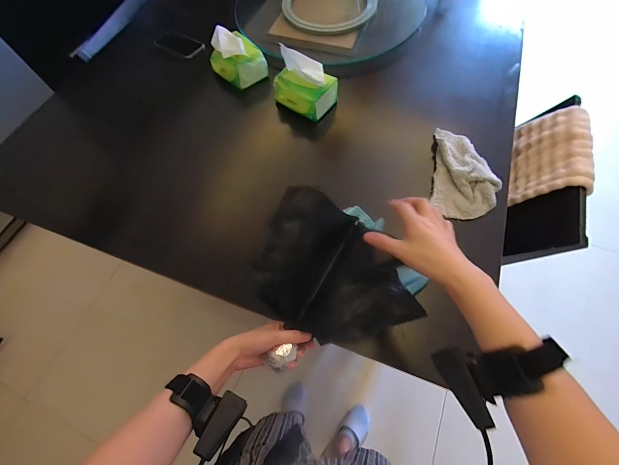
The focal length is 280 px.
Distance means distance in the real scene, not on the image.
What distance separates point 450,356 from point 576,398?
0.293 feet

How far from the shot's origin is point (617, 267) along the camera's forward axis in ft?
4.642

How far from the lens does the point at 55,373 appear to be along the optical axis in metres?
1.302

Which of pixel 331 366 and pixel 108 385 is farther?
pixel 108 385

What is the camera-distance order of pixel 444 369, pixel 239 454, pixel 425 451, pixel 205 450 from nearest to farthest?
pixel 444 369
pixel 205 450
pixel 239 454
pixel 425 451

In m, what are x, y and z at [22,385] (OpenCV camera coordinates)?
(-1.266, 0.675, 1.256)

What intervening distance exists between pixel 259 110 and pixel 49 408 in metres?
1.728

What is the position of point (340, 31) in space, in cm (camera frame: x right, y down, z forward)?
(10.0, -64.7, 91.6)

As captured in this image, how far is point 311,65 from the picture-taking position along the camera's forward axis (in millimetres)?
661

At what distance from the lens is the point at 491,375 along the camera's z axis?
25.6 cm

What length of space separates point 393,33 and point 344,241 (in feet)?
2.494

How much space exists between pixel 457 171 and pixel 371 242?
1.217 ft

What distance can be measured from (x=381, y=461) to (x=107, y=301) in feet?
4.512

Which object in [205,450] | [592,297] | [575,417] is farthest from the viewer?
[592,297]

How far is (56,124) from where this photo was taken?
0.943 meters

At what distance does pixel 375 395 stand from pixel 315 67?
117.4 cm

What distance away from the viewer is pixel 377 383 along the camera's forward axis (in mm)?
1162

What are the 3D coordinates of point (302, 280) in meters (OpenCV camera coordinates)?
(-0.010, 0.074, 0.435)

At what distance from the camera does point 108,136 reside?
1.190 metres

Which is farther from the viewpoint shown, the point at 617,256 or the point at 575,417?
the point at 617,256

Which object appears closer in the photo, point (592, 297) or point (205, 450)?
point (205, 450)

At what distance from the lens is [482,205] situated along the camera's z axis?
0.588 meters

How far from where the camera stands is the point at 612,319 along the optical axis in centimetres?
134.8
